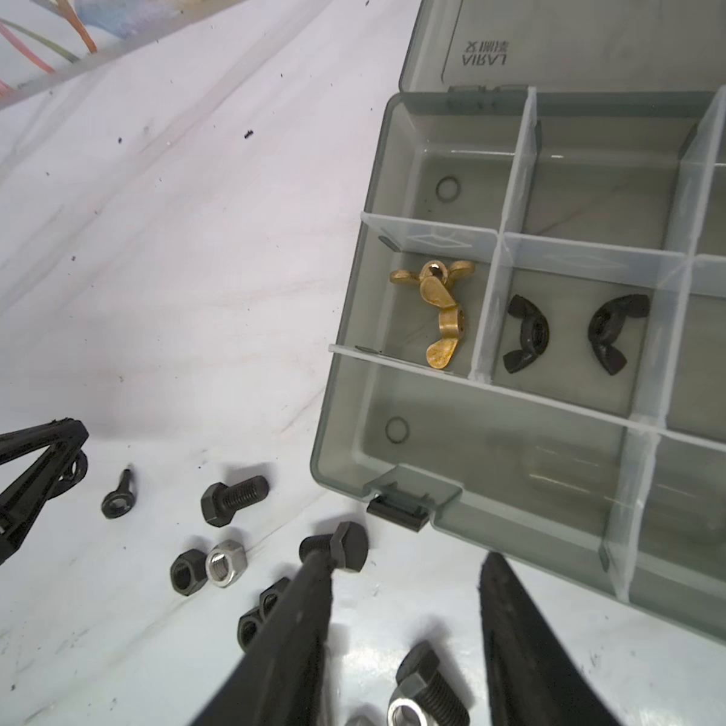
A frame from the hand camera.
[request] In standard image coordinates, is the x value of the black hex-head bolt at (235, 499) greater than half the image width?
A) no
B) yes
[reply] A) no
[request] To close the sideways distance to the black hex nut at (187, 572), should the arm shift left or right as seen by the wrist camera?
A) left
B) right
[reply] A) left
